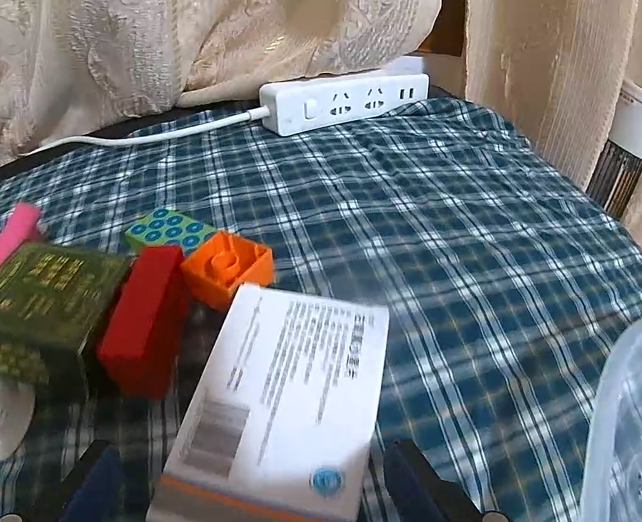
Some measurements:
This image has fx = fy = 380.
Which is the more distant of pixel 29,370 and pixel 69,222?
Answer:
Looks like pixel 69,222.
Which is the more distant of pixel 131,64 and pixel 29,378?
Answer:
Looks like pixel 131,64.
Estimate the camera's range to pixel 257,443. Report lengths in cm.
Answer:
Estimated at 10.9 centimetres.
